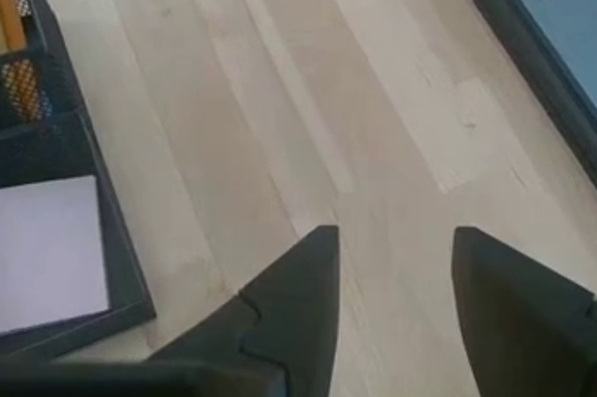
Q: How should I move, left or right, to get my gripper in line with the organizer at pixel column 9, row 140?
A: Left.
Q: How much reach is still needed along the approach axis to get level with the organizer at pixel column 9, row 140?
A: Roughly 0.161 m.
